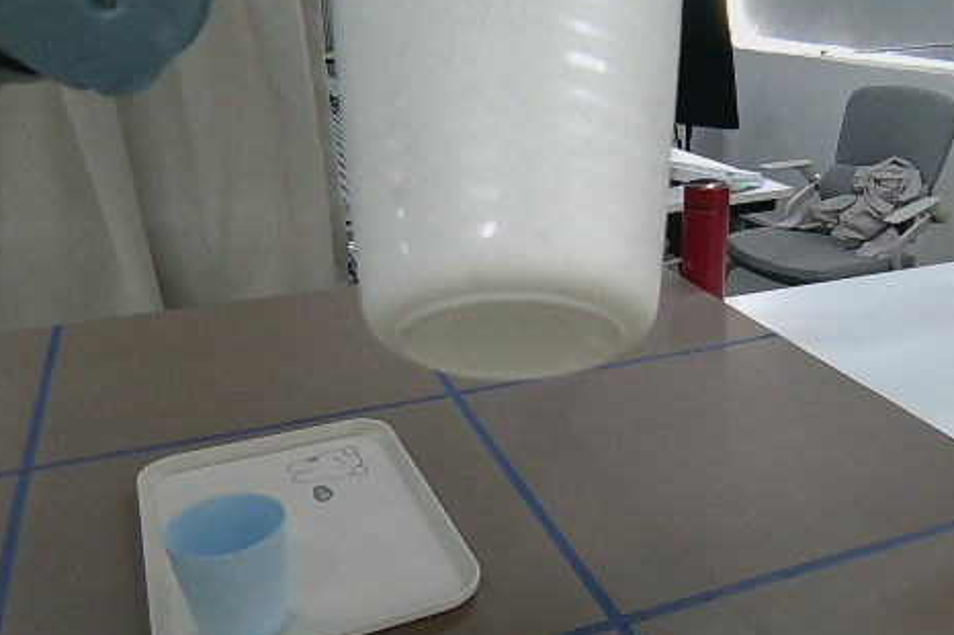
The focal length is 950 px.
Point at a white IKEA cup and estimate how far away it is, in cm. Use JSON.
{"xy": [508, 21], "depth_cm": 19.9}
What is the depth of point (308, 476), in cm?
82.9
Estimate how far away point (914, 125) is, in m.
2.886
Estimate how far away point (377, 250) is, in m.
0.210
